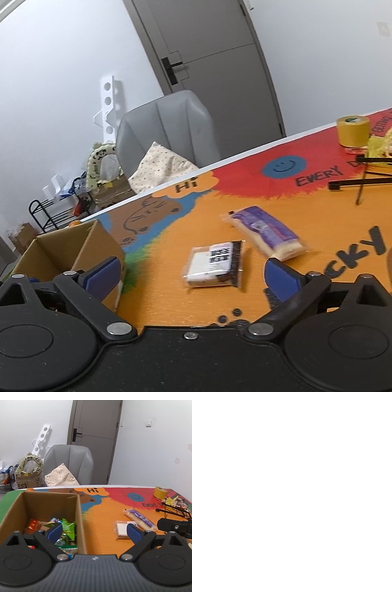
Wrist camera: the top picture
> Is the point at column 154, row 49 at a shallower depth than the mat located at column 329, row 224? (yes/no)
No.
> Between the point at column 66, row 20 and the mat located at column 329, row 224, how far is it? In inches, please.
87.7 in.
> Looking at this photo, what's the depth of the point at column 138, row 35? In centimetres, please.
155.2 cm.
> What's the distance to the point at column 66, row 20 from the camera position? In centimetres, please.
138.1 cm.
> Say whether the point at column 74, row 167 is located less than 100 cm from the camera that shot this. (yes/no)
No.
